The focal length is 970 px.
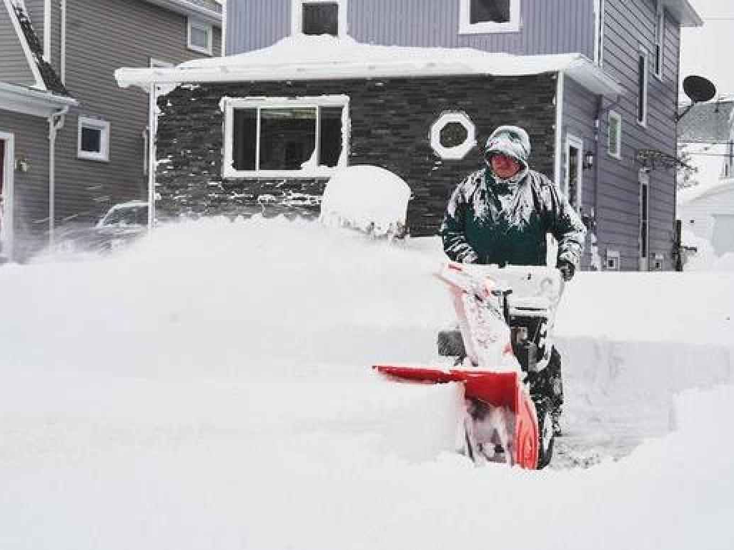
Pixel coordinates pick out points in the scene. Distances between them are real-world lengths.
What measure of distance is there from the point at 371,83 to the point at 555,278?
1264 cm

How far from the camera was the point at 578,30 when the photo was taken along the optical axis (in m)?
17.2

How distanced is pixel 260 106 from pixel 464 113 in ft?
12.5

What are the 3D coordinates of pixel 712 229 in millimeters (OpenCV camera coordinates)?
(14478, -1899, 40535)

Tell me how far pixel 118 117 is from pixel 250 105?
317 inches

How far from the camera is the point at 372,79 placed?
56.1 feet

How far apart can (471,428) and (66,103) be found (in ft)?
63.9

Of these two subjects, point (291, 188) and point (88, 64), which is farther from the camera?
point (88, 64)

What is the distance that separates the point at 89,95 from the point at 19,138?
2681mm

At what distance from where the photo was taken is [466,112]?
1658 centimetres

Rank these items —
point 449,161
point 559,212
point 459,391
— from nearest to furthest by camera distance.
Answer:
point 459,391 < point 559,212 < point 449,161

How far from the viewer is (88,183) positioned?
77.3ft

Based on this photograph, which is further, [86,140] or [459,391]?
[86,140]

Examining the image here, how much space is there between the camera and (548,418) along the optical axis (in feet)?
16.6

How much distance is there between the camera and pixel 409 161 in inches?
670

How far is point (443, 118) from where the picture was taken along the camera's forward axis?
1669cm

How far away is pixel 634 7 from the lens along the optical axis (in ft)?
66.1

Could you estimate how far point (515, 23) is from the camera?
17400 millimetres

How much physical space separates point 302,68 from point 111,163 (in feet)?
30.2

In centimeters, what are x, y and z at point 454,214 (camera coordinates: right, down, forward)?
(49, -34, 545)

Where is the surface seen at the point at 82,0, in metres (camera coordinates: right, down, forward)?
(-6.76, -6.53, 23.15)

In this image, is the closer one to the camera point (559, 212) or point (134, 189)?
point (559, 212)

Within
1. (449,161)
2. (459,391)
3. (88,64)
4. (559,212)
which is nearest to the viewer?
(459,391)
